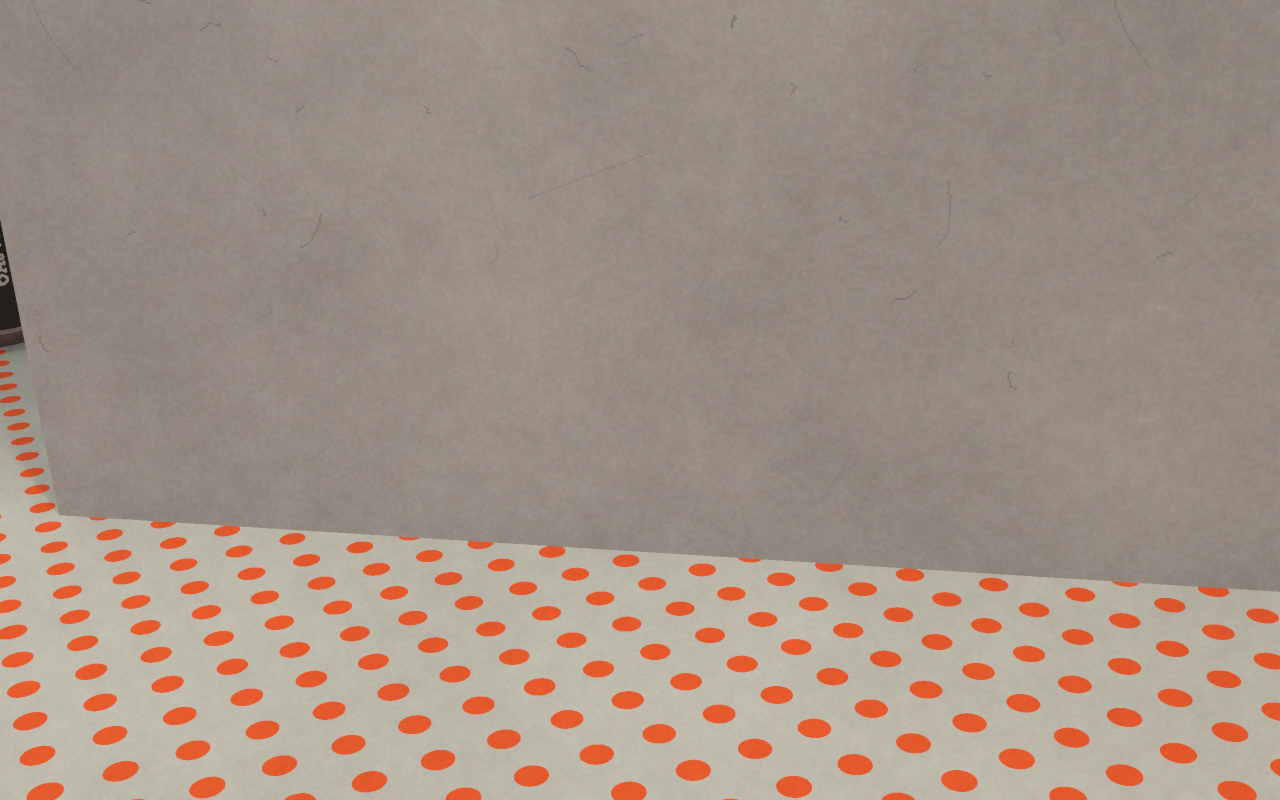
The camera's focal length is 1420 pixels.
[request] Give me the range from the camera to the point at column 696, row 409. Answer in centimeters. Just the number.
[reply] 21
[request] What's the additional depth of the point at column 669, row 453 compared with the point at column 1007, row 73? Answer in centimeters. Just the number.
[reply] 3
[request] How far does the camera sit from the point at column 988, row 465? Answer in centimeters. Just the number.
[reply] 20
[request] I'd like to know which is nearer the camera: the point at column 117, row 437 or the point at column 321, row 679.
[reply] point at column 321, row 679
